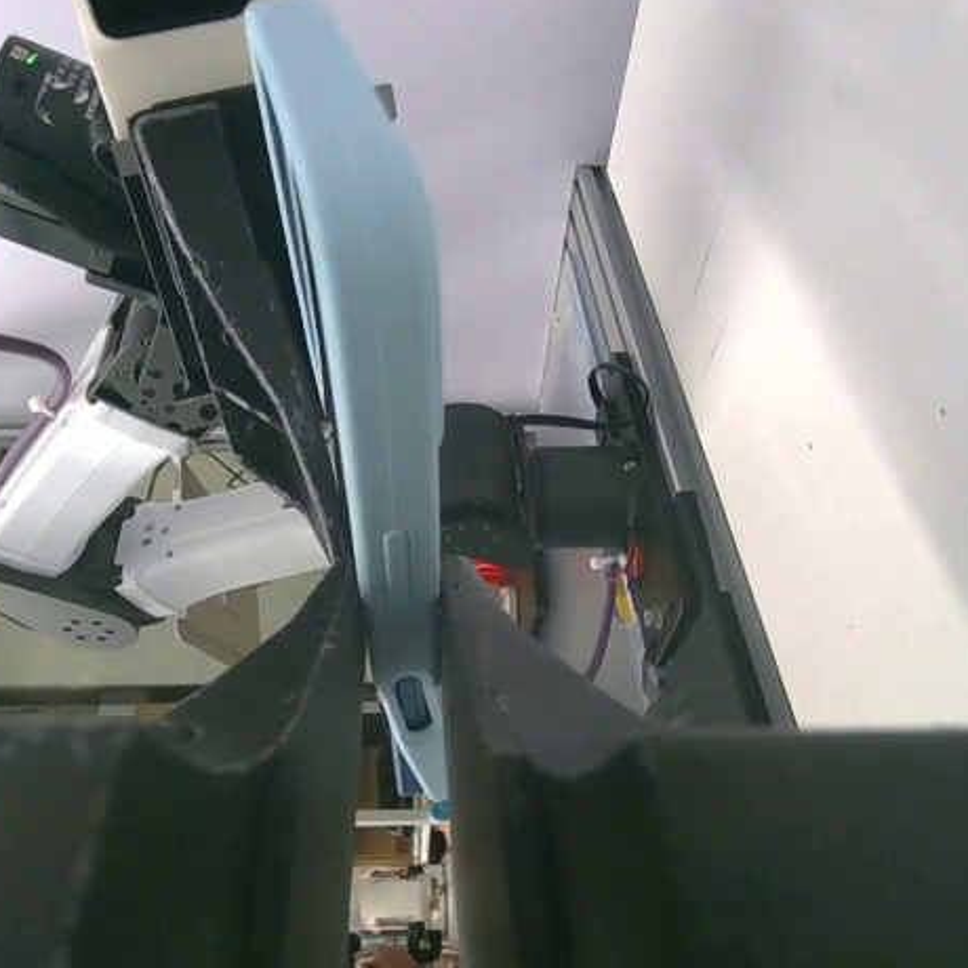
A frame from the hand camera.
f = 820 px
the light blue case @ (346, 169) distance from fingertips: 8.6 centimeters
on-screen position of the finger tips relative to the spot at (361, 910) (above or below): above
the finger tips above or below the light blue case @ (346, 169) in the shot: below
